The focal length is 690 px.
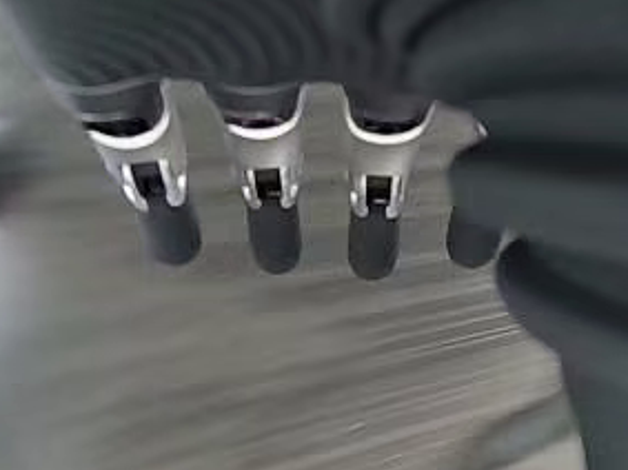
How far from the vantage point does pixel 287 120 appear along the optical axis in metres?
0.19

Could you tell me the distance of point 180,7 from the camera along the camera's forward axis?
83 millimetres

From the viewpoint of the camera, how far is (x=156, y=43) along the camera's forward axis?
0.09m

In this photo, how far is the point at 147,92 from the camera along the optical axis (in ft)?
0.53

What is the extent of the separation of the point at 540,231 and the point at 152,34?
0.05 m

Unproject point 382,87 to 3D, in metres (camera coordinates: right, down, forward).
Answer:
(0.009, -0.018, 0.091)

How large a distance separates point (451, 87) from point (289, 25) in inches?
0.88

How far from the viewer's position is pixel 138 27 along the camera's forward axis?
89 mm

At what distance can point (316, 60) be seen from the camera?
3.46 inches

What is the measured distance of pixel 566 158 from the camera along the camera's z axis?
61 millimetres

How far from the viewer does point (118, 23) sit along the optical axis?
8.8cm

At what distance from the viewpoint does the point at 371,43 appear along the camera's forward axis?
0.08 m

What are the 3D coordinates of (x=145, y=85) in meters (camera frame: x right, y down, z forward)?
(-0.035, -0.031, 0.164)

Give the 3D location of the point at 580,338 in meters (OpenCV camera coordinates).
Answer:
(0.026, 0.010, 0.065)
